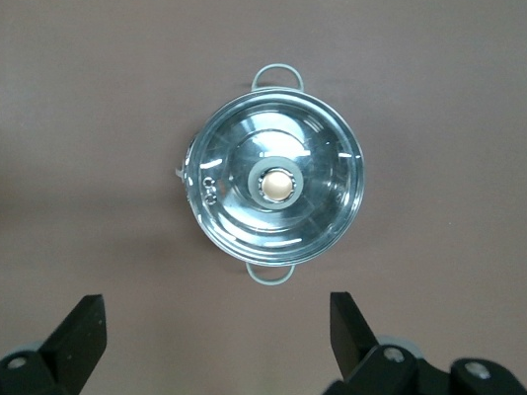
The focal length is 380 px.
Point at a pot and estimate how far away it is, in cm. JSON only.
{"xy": [272, 171], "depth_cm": 47.8}
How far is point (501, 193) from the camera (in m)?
0.647
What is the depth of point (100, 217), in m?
0.664
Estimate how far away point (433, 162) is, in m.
0.645
